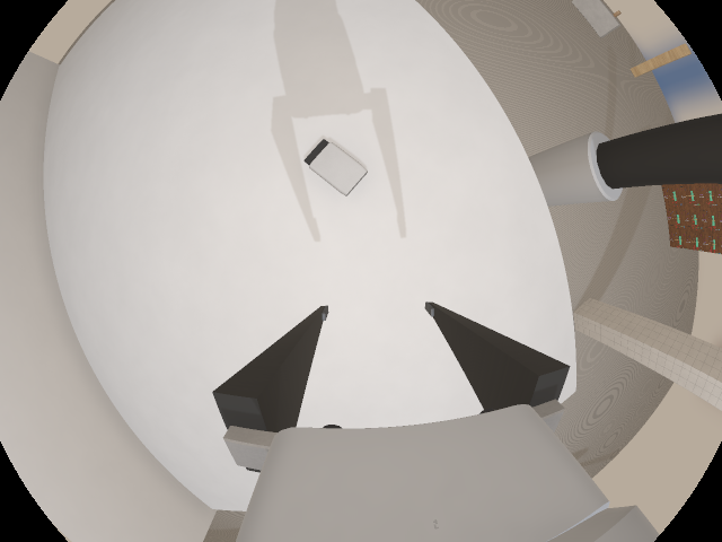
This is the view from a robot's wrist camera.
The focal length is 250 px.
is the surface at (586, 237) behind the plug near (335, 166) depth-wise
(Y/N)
Y

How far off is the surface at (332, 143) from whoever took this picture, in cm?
Looks like 18.5 centimetres.

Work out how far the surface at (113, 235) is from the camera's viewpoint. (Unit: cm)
Approximately 19.8 centimetres.

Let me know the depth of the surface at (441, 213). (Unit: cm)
20.3 centimetres from the camera.

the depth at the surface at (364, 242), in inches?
8.1 inches, roughly.

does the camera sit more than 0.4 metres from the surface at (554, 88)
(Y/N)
Y

